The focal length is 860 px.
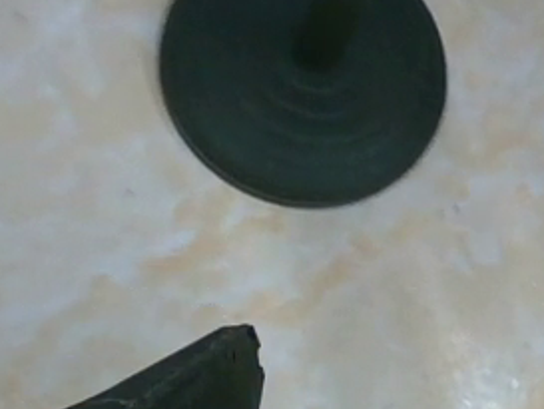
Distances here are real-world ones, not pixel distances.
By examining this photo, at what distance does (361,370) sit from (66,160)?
0.418ft

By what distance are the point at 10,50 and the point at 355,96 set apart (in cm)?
12.0

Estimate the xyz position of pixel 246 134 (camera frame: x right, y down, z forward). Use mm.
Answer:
(-7, -25, 321)

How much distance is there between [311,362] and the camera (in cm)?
32.2

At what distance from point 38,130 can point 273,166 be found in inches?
3.17

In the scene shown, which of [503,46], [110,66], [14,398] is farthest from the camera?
[503,46]

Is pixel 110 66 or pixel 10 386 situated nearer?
pixel 10 386

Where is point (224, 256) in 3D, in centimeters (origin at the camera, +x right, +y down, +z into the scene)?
(-1.5, 1.9, 32.7)

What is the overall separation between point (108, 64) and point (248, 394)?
21.2 cm

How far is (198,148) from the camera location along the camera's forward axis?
1.062 feet

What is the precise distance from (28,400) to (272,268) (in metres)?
0.09

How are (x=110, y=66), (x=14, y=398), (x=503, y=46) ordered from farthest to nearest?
(x=503, y=46) → (x=110, y=66) → (x=14, y=398)

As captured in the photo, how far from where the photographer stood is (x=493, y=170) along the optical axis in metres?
0.35

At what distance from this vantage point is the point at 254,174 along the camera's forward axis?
32.1cm

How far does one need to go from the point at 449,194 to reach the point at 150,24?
129 mm

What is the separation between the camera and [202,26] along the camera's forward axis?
33.0 centimetres

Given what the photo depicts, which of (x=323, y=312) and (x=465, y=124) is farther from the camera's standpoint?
(x=465, y=124)

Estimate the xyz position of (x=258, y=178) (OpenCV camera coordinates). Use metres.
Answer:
(-0.003, -0.009, 0.321)

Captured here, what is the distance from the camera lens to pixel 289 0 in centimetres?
33.5

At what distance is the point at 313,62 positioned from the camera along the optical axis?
323mm

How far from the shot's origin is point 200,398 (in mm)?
127

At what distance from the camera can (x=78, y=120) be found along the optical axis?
0.33 metres
